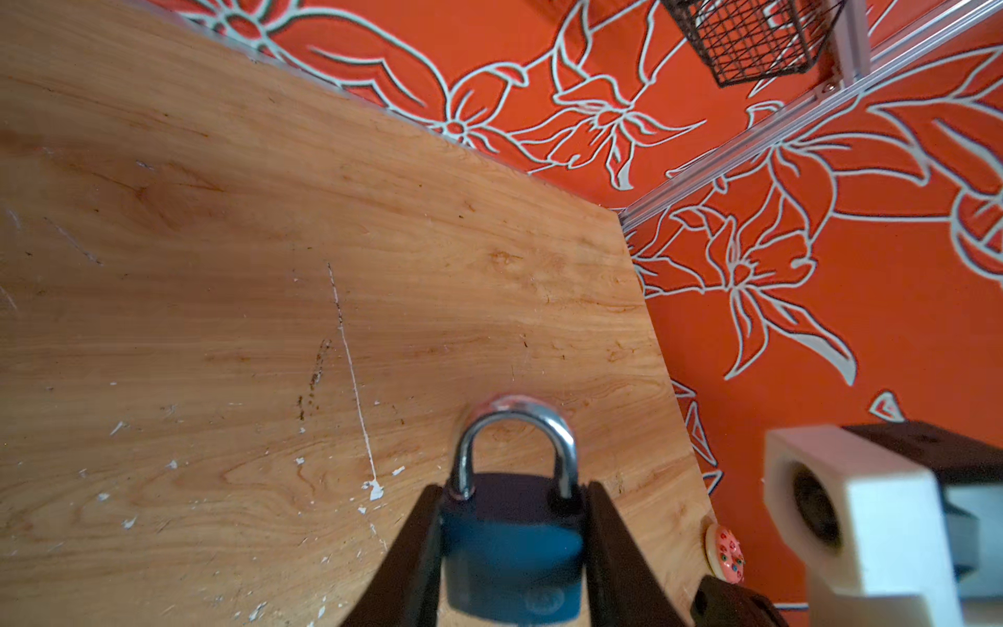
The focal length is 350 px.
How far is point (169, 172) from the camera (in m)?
0.247
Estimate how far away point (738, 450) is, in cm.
62.5
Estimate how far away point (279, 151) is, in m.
0.304
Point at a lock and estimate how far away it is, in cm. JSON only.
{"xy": [513, 519], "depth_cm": 8.2}
